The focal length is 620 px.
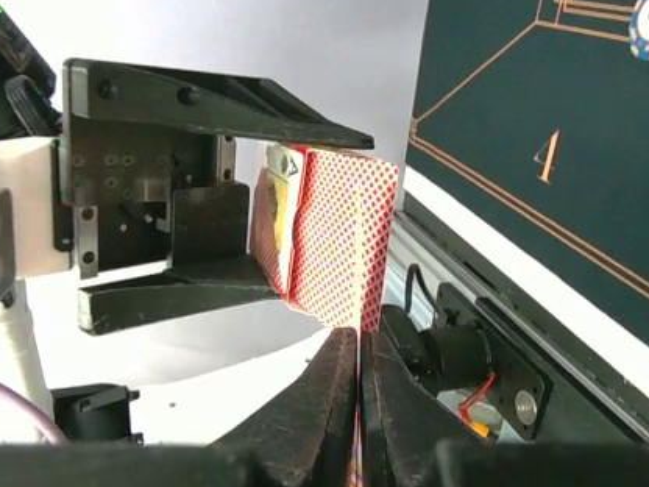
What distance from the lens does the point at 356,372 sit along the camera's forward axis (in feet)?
0.369

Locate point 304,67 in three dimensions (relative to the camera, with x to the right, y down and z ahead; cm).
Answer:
(-2.2, -20.6, 73.0)

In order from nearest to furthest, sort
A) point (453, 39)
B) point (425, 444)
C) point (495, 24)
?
point (425, 444)
point (495, 24)
point (453, 39)

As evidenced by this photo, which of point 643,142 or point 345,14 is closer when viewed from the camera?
point 643,142

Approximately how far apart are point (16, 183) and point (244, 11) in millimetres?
488

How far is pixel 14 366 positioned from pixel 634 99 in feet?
1.507

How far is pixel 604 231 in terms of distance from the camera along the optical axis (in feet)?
1.455

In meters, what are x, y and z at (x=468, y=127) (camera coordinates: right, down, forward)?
(0.149, -0.120, 0.627)

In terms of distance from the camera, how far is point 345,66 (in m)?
0.741

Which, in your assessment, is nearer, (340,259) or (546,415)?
(340,259)

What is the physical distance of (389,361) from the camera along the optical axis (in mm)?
115

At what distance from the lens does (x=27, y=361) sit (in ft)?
1.409

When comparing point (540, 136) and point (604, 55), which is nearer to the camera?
point (604, 55)

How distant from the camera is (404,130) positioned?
795 mm

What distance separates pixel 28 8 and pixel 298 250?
1.744 feet

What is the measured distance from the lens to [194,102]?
0.267 metres

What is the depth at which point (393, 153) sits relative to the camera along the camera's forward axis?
0.804 m

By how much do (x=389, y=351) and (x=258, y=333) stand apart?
0.764m

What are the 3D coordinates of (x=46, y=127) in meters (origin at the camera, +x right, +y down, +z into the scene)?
(-0.139, -0.058, 0.318)

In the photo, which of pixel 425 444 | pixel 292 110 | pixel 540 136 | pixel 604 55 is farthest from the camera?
pixel 540 136

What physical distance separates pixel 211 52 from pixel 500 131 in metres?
0.335

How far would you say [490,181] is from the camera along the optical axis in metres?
0.592

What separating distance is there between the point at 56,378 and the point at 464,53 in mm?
634
